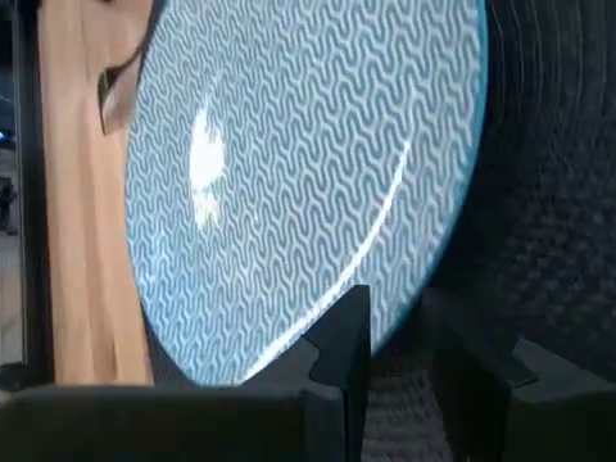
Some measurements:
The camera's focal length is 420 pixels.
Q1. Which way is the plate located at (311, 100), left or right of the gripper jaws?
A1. left

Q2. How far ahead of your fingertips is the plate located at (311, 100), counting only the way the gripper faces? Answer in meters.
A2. 0.071

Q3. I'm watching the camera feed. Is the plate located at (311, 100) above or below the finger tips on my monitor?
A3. above

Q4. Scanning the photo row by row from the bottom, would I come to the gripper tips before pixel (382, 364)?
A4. no

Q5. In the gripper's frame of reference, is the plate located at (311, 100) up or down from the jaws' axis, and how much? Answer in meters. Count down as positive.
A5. -0.049

